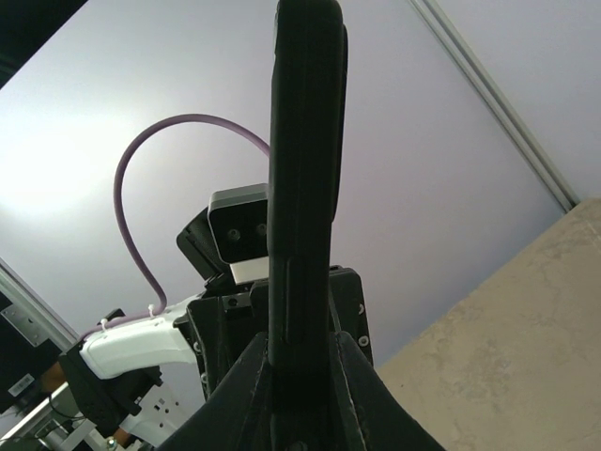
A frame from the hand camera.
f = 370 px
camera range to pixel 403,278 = 81 cm
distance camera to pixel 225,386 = 6 cm
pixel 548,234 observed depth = 74 cm
